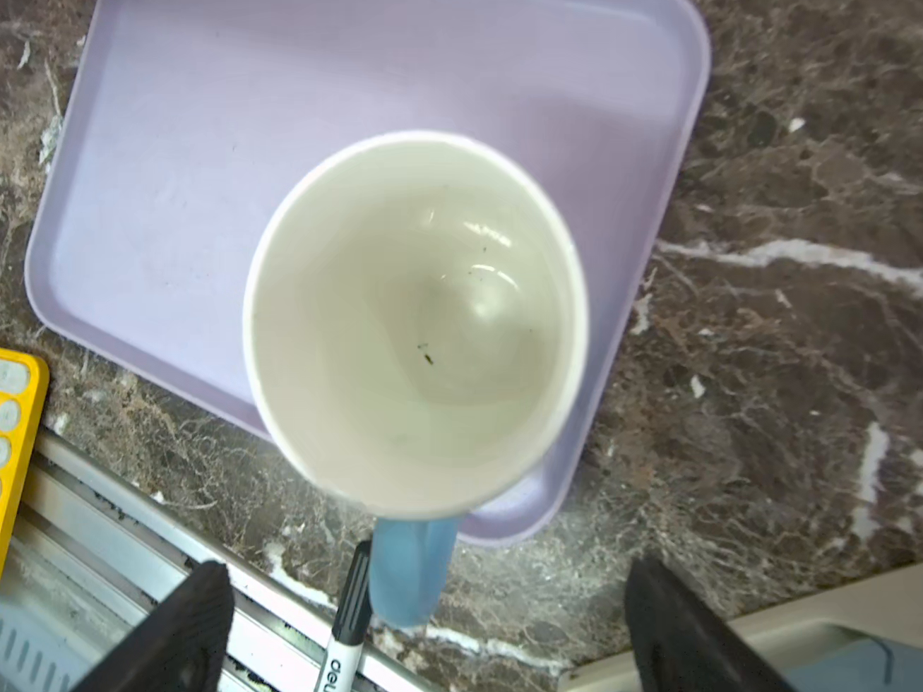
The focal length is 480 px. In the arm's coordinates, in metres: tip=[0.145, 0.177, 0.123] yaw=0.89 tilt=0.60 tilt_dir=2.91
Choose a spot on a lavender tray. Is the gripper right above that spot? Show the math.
Lavender tray: at (276, 42)
Going straight down, the gripper lands at: (453, 527)
Error right in the picture ≈ -0.108 m
Error up in the picture ≈ 0.189 m
Picture right, in the arm's axes = (cos(yaw), sin(yaw)) = (cos(0.89), sin(0.89)) = (0.629, 0.777)
Picture up, in the arm's axes = (-sin(yaw), cos(yaw)) = (-0.777, 0.629)
Move = error right × picture right + error up × picture up = -0.108 × (0.629, 0.777) + 0.189 × (-0.777, 0.629) = (-0.215, 0.035) m
Goal = tip + move = (0.145, 0.177) + (-0.215, 0.035) = (-0.070, 0.212) m
Distance to move = √((-0.215)² + 0.035²) = 0.218 m
Lined up (within 0.02 m)? 0.218 ≥ 0.02, so no
